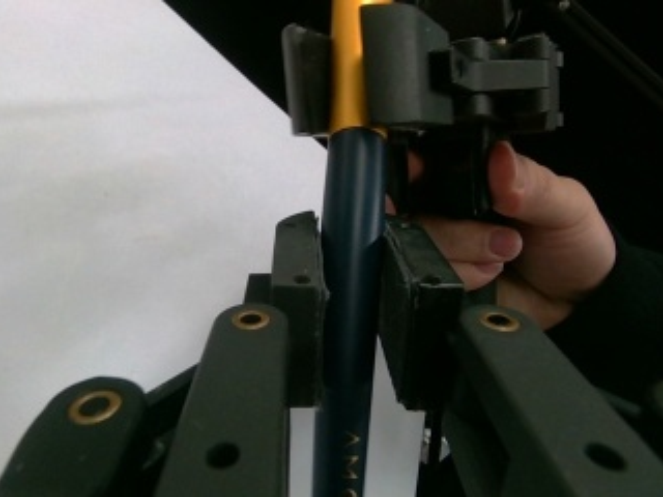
### depth from camera for the dark blue handle at (x=353, y=257)
9.1 cm

### Find which of pixel (x=398, y=456) and pixel (x=500, y=131) lies farther from the camera.
Pixel (x=398, y=456)

### Can you tell how far pixel (x=655, y=355) is from the camera?
23.1 cm

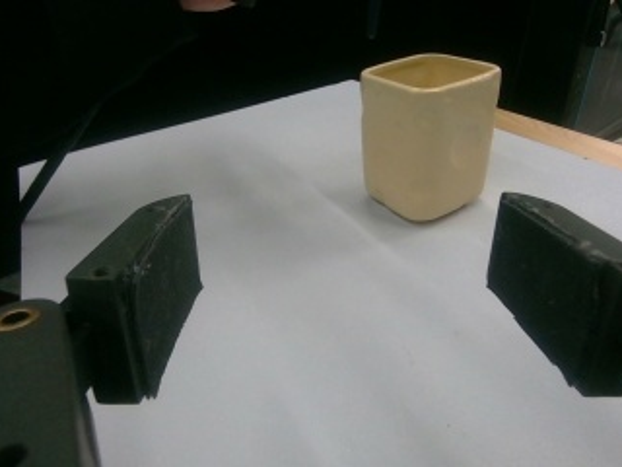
### depth from camera for pixel (x=574, y=337)
7.6 cm

### Find which of the cup at (x=428, y=131) and pixel (x=483, y=386) lies farther from the camera.
The cup at (x=428, y=131)

### Can you tell how far pixel (x=519, y=224) is from the camera?
9.0 cm

